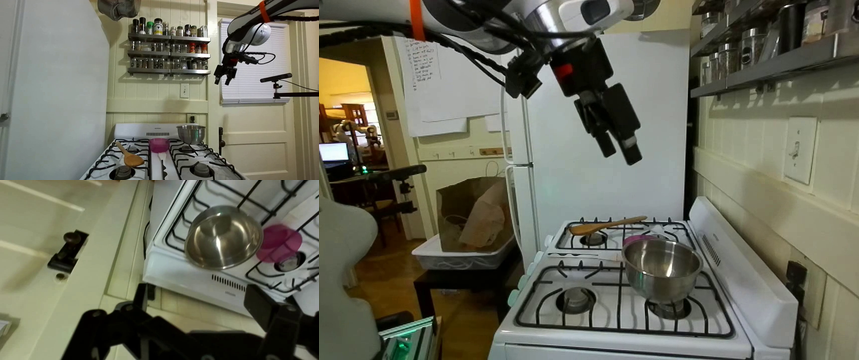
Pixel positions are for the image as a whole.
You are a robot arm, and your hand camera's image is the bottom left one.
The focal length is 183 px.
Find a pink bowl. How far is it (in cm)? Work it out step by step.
Pixel: (279, 242)
Endpoints: (274, 262), (286, 226)
Size in the image = √((286 - 274)² + (262 - 226)²) = 38 px
True size ≈ 10.5 cm
Depth = focal length · true size / size in the image = 183 · 10.5 / 38 = 50.6 cm
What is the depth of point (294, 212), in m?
0.48
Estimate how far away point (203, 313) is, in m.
0.66
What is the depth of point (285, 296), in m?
0.72
